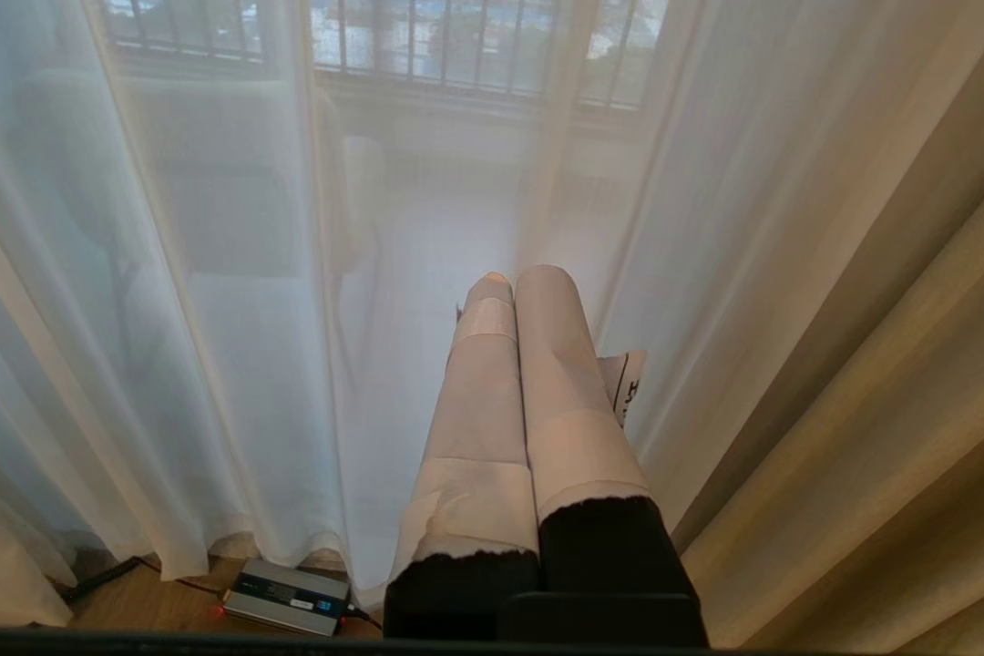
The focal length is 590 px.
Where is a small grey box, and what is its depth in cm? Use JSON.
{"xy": [287, 597], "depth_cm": 110.0}
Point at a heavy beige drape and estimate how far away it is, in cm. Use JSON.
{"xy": [929, 364], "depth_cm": 47.0}
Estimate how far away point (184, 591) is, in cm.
110.9
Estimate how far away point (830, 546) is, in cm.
57.7
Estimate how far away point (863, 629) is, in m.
0.635
